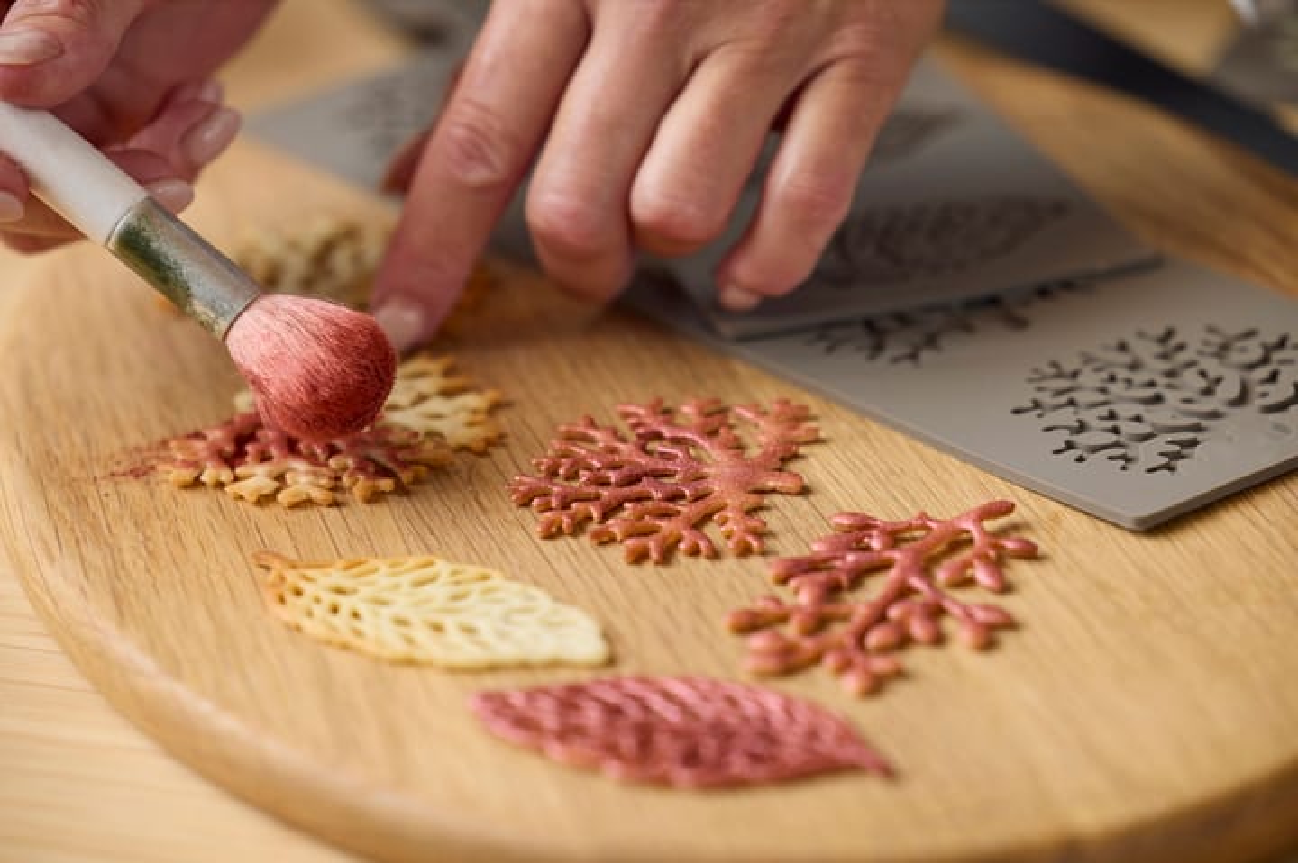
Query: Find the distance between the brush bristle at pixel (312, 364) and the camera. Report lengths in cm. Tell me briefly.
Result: Its depth is about 43.9 cm.
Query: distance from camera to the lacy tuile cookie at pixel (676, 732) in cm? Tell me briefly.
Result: It's about 39.8 cm away.
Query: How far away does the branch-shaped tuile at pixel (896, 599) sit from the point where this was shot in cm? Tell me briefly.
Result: The branch-shaped tuile at pixel (896, 599) sits about 42.7 cm away.
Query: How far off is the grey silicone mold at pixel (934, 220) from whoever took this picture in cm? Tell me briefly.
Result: Close to 55.6 cm.
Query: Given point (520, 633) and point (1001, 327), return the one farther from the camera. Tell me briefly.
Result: Point (1001, 327) is deeper.
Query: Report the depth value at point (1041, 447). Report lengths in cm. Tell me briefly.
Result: Estimated at 46.5 cm.
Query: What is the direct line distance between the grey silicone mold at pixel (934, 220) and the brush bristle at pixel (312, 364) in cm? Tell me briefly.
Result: Straight line: 17.0 cm.
